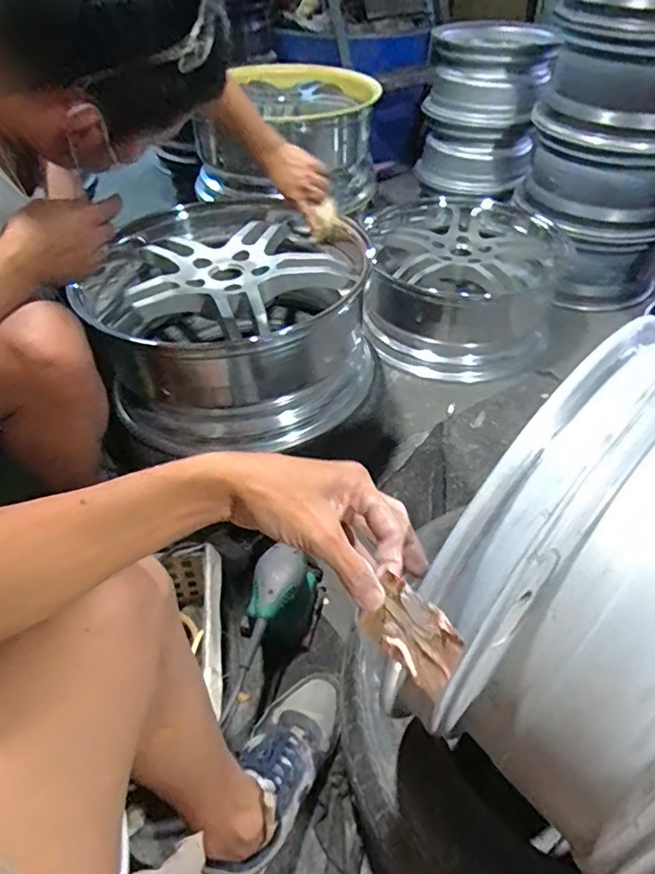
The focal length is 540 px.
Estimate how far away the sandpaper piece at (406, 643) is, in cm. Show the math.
Opposite edges: (379, 578), (460, 658)
Actual size ≈ 7.2 cm
Size in the image = √((460 - 379)² + (658 - 578)²) = 114 px
Distance = focal length × actual size / size in the image = 540 × 7.2 / 114 = 34.1 cm
